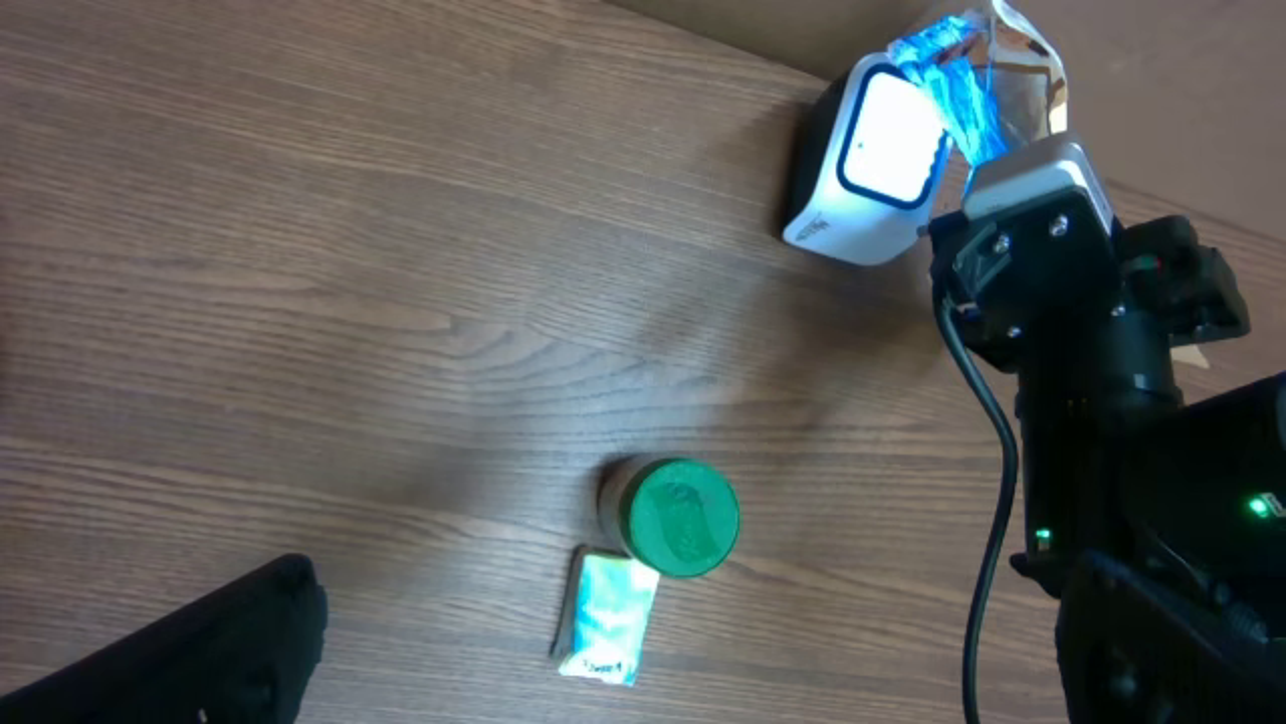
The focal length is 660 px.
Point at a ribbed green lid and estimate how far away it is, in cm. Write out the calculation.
Position in the image: (680, 513)
Endpoints: (621, 517), (738, 517)
Size in the image = 738 - 621 = 117 px
Physical size ≈ 6.7 cm
Distance = focal length · physical size / size in the image = 660 · 6.7 / 117 = 37.8 cm
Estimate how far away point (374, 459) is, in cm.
40.6
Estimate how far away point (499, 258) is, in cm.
44.1
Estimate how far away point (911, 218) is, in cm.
45.4
